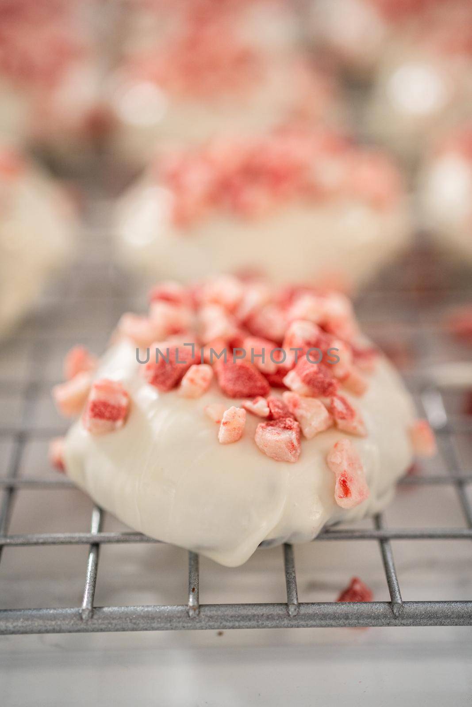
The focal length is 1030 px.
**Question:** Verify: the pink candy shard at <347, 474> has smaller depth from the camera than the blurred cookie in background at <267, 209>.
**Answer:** Yes

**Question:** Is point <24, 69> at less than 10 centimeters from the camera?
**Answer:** No

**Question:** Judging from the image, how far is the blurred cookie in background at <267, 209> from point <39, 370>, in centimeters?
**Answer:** About 4.9 centimeters

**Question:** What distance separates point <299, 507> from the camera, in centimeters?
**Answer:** About 12.2 centimeters

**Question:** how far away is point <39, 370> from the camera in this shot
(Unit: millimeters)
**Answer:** About 167 millimeters

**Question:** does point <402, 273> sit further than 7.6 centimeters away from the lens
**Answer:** Yes

